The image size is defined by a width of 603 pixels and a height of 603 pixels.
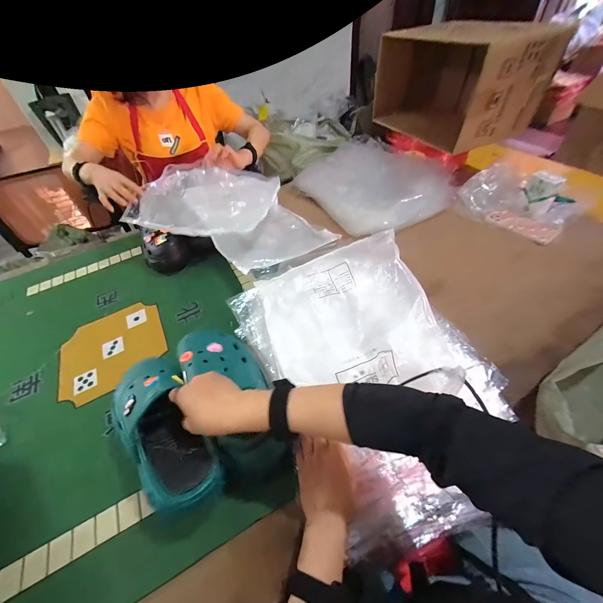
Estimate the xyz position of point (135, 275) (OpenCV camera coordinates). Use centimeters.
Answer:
(-42.6, -6.7, 73.0)

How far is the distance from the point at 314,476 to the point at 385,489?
0.102 m

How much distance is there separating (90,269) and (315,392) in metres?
0.773

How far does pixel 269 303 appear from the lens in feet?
1.733

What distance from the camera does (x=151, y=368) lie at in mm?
482

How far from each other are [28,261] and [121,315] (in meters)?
0.674

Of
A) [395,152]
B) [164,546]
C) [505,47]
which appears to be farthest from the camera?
[395,152]

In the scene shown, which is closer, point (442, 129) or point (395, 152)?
point (442, 129)

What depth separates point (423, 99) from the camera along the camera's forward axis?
804mm

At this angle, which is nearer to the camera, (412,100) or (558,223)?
(558,223)

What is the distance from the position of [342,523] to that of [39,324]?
77.1 cm

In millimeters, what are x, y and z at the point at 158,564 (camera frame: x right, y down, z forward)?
(-185, 341, 369)

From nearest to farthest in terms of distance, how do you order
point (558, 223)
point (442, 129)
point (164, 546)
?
1. point (164, 546)
2. point (558, 223)
3. point (442, 129)

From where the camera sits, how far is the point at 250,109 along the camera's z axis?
1950 mm

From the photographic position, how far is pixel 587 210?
81.0cm

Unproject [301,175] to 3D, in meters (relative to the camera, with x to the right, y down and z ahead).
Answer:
(-0.001, -0.426, 0.959)

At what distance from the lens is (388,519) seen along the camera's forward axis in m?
0.389

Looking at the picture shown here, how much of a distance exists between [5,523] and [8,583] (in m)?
0.081

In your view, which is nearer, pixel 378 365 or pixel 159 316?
pixel 378 365

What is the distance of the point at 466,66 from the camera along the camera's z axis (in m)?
0.665

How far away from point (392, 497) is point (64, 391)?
0.614 m

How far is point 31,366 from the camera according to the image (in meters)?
0.595

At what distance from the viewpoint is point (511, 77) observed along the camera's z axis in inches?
25.84
